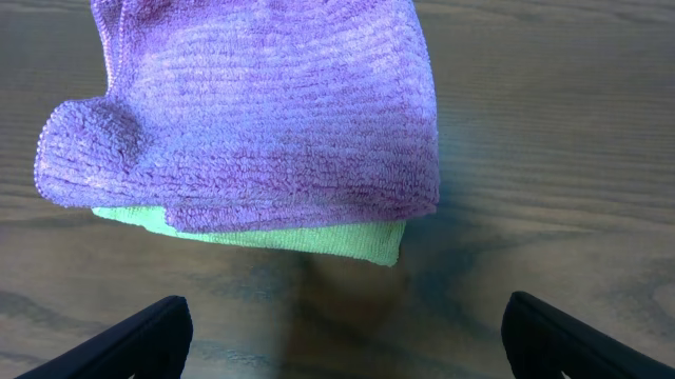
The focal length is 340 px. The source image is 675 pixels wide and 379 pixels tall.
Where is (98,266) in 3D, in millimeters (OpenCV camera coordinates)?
(-139, 44, 196)

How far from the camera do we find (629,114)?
0.234 meters

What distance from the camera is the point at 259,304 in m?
0.185

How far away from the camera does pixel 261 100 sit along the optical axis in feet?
0.542

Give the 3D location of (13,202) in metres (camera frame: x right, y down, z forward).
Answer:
(-0.207, 0.008, 0.215)

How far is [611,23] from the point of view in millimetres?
273

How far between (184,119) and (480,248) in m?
0.170

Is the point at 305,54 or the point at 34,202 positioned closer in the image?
the point at 305,54

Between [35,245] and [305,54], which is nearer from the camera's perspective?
[305,54]

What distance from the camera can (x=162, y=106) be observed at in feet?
0.533

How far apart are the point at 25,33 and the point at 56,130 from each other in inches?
9.91

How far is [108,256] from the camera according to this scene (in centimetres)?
19.9

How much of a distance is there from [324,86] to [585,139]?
0.182 m

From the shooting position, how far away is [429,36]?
272 mm

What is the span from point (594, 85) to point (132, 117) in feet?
0.973

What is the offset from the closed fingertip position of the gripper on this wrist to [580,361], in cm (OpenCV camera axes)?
(4.8, -0.1, -3.0)

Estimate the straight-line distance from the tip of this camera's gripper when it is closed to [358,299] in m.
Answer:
0.094

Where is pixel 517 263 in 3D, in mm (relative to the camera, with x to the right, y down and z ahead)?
(100, 41, 191)

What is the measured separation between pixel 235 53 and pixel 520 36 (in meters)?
0.224

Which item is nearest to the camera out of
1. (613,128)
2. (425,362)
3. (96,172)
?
(96,172)

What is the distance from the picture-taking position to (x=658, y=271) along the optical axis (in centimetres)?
18.7

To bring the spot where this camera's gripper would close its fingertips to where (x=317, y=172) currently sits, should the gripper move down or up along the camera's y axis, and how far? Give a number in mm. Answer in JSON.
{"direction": "up", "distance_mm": 41}

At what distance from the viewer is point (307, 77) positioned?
17.1 cm

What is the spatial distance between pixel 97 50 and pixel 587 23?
1.303ft

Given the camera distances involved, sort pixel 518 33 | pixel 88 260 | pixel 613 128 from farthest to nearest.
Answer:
1. pixel 518 33
2. pixel 613 128
3. pixel 88 260

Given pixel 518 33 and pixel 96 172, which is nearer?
pixel 96 172

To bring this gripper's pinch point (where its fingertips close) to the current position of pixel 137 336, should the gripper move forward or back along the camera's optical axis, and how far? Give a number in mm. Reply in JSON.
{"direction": "back", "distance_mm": 22}
